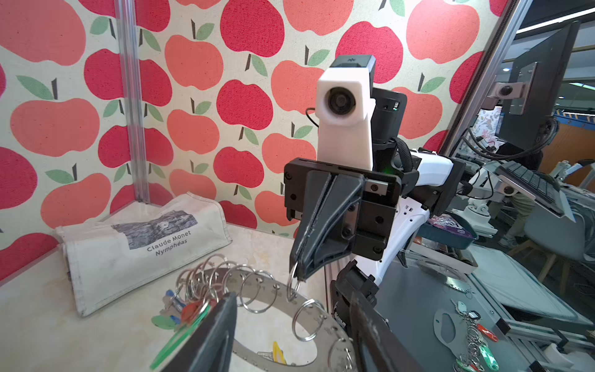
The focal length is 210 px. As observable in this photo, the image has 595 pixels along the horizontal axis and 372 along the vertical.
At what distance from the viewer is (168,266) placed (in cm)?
53.0

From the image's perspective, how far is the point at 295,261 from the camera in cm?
12.0

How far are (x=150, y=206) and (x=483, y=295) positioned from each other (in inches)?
47.06

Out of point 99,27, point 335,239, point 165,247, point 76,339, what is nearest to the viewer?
point 335,239

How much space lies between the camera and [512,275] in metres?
1.010

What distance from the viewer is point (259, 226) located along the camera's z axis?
83.2 centimetres

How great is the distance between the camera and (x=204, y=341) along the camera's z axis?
6.6 centimetres

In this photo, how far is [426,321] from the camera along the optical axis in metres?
0.567

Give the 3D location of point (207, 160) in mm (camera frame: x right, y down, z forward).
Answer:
(-311, -73, 757)

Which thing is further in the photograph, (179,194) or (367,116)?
(179,194)

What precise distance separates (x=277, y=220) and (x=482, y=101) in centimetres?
73.5

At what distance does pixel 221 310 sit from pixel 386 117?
219 mm

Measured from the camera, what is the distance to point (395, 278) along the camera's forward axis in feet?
2.249

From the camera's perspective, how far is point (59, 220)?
1.827ft

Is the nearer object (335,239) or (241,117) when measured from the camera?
(335,239)

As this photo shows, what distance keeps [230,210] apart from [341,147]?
2.347 feet

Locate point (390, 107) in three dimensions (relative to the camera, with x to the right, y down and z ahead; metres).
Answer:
(0.101, -0.072, 0.216)

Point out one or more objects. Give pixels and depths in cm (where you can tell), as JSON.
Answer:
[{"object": "printed cloth bag", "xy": [145, 237], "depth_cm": 52.0}, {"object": "flat grey disc", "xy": [324, 325]}]
